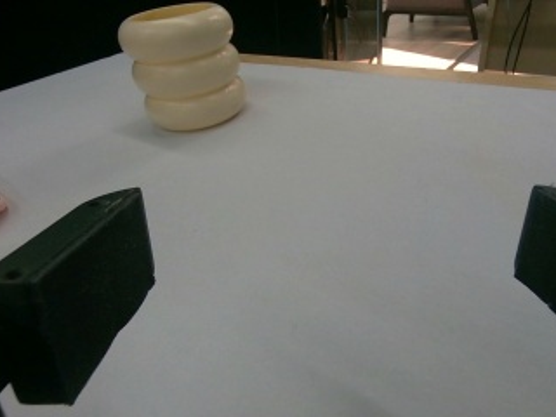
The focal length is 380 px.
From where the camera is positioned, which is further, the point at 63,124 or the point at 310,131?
the point at 63,124

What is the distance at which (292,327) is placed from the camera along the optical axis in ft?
0.569

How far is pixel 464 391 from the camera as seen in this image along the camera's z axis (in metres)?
0.135

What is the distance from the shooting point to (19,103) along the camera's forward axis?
0.532m

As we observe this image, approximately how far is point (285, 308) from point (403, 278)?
6.0 centimetres

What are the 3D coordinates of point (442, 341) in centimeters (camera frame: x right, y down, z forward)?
(6.9, 5.6, 15.3)

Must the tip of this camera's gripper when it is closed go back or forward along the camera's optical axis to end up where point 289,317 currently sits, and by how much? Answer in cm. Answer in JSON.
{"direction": "forward", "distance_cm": 6.7}

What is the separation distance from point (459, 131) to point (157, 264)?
0.249 metres

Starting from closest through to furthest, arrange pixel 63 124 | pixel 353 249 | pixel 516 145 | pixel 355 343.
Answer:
pixel 355 343 → pixel 353 249 → pixel 516 145 → pixel 63 124

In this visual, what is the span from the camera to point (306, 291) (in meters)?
0.190

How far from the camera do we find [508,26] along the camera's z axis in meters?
1.259

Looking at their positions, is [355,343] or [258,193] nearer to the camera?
[355,343]

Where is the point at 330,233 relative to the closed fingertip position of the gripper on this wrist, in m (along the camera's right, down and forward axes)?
(0.014, 0.009, 0.111)

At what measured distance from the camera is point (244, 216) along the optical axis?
0.250 metres

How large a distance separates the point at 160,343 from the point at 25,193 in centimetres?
21.9

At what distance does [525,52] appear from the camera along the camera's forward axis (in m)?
1.259

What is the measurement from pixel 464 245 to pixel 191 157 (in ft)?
0.754

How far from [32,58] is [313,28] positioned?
1015 millimetres

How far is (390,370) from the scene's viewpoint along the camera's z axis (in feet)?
0.485

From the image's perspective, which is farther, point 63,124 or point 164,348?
point 63,124

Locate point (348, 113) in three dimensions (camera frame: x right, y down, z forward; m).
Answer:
(0.068, -0.091, 0.360)

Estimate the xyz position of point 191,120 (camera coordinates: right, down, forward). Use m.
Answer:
(-0.080, -0.083, 0.364)

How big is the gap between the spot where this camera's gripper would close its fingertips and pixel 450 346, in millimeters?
84

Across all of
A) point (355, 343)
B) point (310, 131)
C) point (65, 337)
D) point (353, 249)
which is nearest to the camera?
point (65, 337)

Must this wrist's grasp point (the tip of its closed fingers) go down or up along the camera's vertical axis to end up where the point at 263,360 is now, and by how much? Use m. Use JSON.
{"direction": "down", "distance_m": 0.059}

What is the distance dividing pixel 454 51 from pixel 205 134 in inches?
117.85

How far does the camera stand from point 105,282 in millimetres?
76
